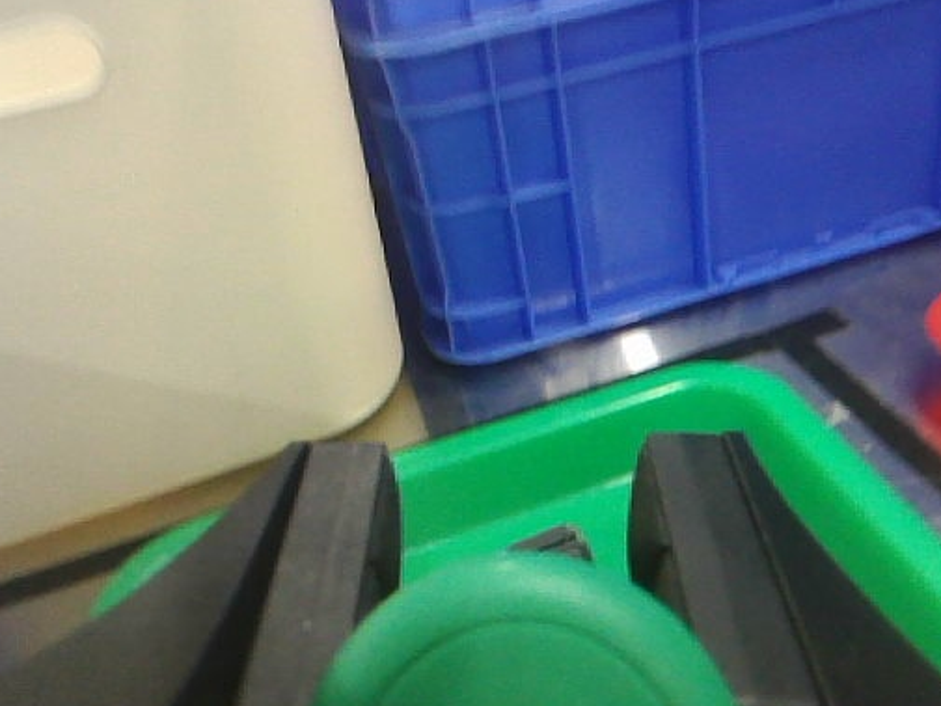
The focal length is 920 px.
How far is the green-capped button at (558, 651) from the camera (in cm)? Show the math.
Real size ≈ 3.0 cm
Edges: (341, 651), (705, 651)
Size in the image = 705 - 341 = 364 px
Distance = focal length · real size / size in the image = 920 · 3.0 / 364 = 7.6 cm
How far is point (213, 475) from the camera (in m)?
0.400
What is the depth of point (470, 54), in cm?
37.4
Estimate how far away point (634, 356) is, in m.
0.436
